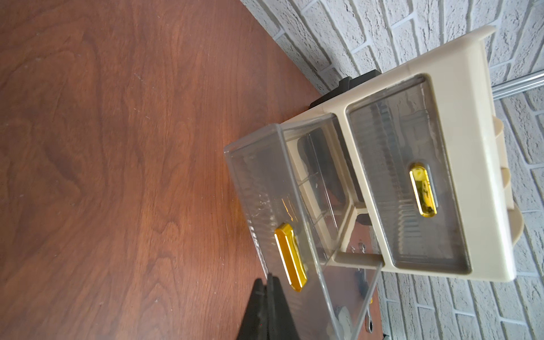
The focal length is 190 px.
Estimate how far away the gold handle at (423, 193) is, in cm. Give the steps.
Physical span ≈ 5.7 cm
Endpoints: (416, 163), (429, 217)
Span in pixels = √((429 - 416)² + (217 - 163)²) = 56 px
Depth = focal length · physical span / span in pixels = 190 · 5.7 / 56 = 19.3 cm
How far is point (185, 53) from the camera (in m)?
0.251
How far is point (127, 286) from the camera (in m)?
0.167
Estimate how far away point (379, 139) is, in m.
0.194
